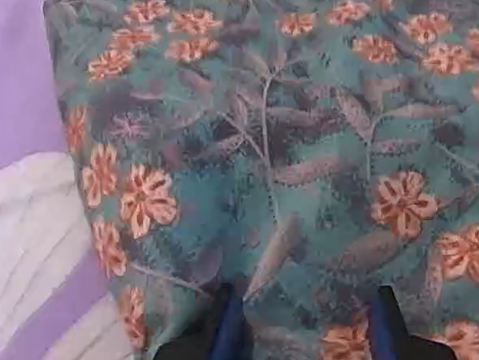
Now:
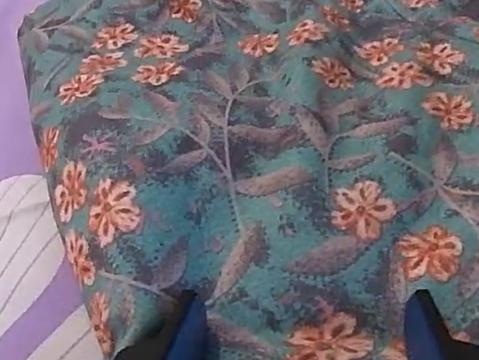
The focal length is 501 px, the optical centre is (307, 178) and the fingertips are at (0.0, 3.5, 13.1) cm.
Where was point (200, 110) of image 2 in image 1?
[236, 91]
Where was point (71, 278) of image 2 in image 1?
[98, 265]
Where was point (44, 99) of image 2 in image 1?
[71, 76]
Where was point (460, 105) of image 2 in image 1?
out of view
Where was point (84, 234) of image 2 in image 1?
[114, 223]
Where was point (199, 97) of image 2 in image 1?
[235, 76]
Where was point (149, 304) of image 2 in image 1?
[187, 301]
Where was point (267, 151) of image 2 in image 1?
[307, 135]
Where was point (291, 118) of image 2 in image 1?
[331, 101]
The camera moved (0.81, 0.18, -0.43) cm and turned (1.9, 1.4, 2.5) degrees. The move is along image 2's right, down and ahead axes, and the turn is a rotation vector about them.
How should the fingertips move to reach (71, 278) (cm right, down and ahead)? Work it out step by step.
In image 1: (98, 265)
Lens distortion: too large to triangulate
Depth by eye: about 14.1 cm
Right of the camera: about -7.3 cm
Down from the camera: about 3.1 cm
From the fingertips = (right, down, depth) - fingertips = (-7.3, 3.1, 14.1) - (0.0, 3.5, 13.1) = (-7.3, -0.4, 1.0) cm
Would closing now pinch that exact spot? no
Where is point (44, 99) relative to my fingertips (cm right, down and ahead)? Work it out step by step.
In image 1: (71, 76)
Lens distortion: too large to triangulate
Depth by eye: about 17.8 cm
Right of the camera: about -10.5 cm
Down from the camera: about -3.1 cm
From the fingertips = (right, down, depth) - fingertips = (-10.5, -3.1, 17.8) - (0.0, 3.5, 13.1) = (-10.5, -6.6, 4.7) cm
Would closing now pinch that exact spot? no
